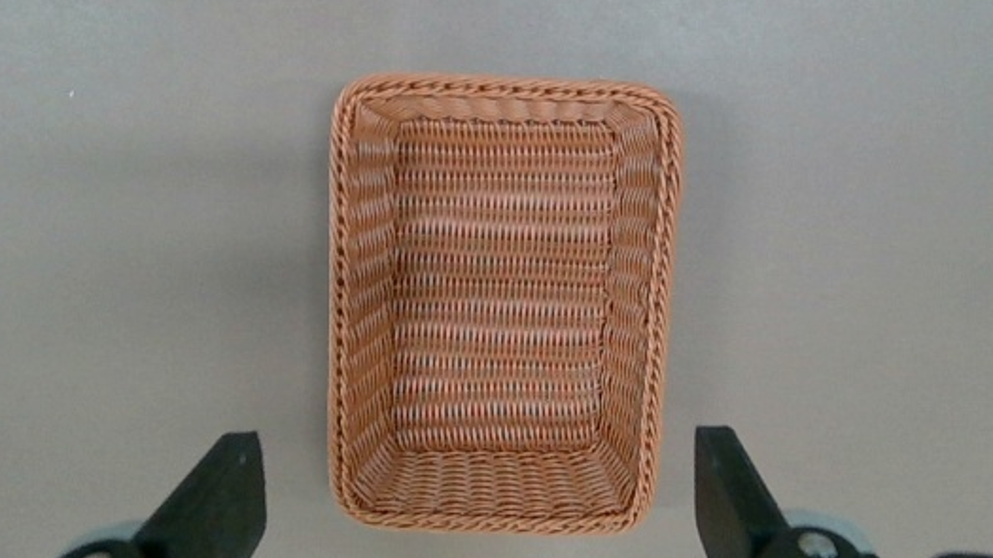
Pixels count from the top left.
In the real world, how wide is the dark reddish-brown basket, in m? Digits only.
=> 0.243
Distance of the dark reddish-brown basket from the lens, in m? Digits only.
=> 0.577
